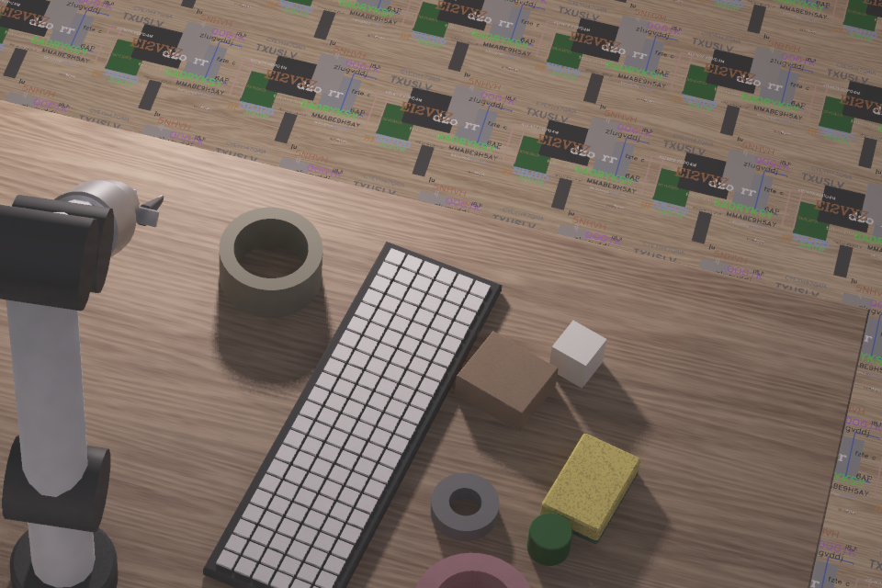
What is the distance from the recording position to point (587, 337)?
3.037 meters

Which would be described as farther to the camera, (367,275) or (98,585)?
(367,275)

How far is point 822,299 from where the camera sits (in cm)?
313.2

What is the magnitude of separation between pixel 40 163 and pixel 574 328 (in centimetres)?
59.6

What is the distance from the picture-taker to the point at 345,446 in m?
2.972

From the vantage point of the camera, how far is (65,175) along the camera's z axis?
10.404 ft

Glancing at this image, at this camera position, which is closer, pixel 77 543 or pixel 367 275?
pixel 77 543

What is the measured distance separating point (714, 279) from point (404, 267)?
0.323 meters

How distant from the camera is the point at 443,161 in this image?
4.087 metres

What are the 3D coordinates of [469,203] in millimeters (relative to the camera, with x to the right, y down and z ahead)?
(39, -121, 4047)

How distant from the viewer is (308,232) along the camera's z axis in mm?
3085

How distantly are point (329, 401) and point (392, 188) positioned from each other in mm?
1081

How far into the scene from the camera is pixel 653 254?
13.171ft

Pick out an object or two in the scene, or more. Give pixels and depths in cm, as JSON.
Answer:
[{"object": "keyboard", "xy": [355, 426], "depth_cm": 299.0}]

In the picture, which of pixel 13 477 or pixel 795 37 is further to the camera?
pixel 795 37

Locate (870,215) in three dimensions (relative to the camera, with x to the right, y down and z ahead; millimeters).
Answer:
(578, -106, 4074)

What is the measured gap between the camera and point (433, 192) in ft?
13.301

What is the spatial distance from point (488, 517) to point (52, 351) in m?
0.569
